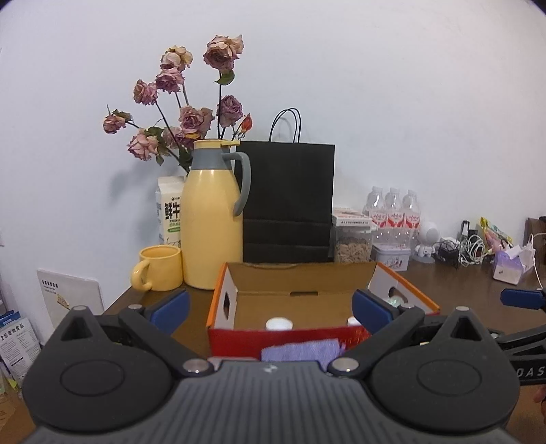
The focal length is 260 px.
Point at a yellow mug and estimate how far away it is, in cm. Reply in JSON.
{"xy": [160, 268], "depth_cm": 49.2}
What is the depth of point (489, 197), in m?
0.743
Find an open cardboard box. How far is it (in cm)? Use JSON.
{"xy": [235, 338], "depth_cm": 27.7}
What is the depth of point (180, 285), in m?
0.535
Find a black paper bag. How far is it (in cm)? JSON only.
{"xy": [288, 202], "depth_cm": 64.8}
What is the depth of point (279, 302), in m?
0.491
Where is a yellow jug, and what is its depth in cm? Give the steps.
Position in the image: (212, 222)
Opposite edges: (205, 289), (220, 139)
Apparent size = √((220 − 205)² + (289 − 139)²) = 151 px
Physical size ≈ 31.6 cm
Distance = focal length × physical size / apparent size = 260 × 31.6 / 151 = 54.4 cm
